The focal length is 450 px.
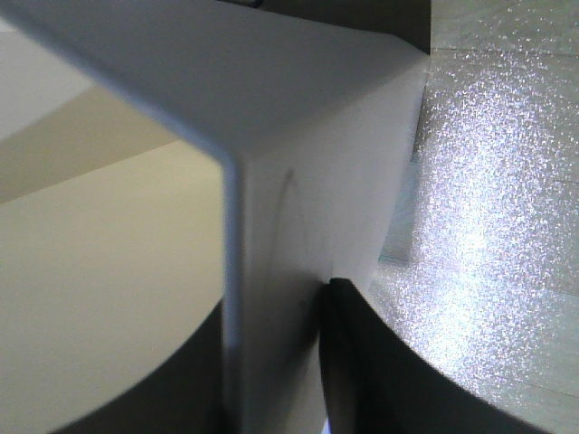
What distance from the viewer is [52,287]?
0.277 m

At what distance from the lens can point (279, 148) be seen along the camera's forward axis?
0.062 meters

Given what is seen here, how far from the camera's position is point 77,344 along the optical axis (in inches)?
9.24

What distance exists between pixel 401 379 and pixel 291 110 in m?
0.046

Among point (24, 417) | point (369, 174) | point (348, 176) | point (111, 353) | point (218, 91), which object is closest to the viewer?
point (218, 91)

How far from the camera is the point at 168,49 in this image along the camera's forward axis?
0.250 ft

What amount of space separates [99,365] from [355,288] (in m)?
0.172

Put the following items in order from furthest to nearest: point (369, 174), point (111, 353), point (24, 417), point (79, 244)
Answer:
point (79, 244)
point (111, 353)
point (24, 417)
point (369, 174)

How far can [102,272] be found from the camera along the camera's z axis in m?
0.302

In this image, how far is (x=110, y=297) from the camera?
27.9 centimetres

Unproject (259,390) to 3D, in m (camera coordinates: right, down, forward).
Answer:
(-0.005, 0.032, 0.078)

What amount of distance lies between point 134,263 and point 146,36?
0.271 m

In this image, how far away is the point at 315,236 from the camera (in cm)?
9.2

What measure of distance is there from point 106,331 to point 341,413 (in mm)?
199

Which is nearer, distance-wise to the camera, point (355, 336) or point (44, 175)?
point (355, 336)

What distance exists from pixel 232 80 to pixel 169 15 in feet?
0.084

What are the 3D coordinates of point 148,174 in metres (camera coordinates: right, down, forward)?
(-0.142, -0.028, 0.449)

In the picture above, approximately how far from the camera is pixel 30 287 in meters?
0.272

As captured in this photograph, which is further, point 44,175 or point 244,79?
point 44,175

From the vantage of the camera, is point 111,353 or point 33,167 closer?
point 111,353

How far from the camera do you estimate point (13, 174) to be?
0.345 metres

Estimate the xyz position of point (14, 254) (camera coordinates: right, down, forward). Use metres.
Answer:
(-0.188, 0.036, 0.306)

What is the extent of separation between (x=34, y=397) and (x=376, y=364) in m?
0.186
